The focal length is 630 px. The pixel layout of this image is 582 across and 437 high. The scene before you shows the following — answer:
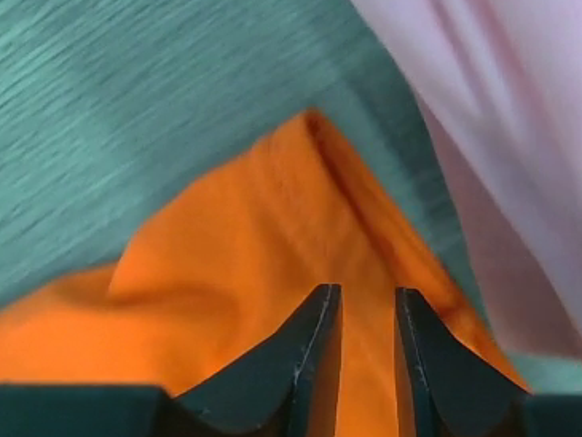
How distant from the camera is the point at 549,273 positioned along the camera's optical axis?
0.09 m

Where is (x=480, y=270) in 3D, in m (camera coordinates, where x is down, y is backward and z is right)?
(0.012, -0.136, 0.043)

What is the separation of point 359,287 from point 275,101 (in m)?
0.05

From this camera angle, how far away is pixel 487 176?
0.311 ft

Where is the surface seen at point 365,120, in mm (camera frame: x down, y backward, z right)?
(-26, -165, 20)

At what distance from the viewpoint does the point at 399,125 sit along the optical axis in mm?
164

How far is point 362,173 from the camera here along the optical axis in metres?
0.16

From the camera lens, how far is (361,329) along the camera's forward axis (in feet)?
0.54

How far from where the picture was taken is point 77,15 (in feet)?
0.57

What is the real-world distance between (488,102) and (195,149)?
107 mm

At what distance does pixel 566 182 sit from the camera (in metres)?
0.07

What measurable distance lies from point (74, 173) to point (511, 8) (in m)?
0.14

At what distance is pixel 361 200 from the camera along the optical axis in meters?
0.17

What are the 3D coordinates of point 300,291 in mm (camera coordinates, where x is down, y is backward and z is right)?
(19, -165, 3)

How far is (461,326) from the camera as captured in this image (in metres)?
0.17

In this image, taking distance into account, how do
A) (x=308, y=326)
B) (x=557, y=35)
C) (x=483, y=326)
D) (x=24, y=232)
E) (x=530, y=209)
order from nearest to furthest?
(x=557, y=35) < (x=530, y=209) < (x=308, y=326) < (x=483, y=326) < (x=24, y=232)

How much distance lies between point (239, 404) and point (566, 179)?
0.160 ft

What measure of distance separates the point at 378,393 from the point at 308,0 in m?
0.10

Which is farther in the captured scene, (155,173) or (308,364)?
(155,173)

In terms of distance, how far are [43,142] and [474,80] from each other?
136 mm

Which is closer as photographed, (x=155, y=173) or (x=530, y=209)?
(x=530, y=209)

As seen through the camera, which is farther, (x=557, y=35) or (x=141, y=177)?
(x=141, y=177)

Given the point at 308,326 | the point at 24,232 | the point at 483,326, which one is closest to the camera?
the point at 308,326
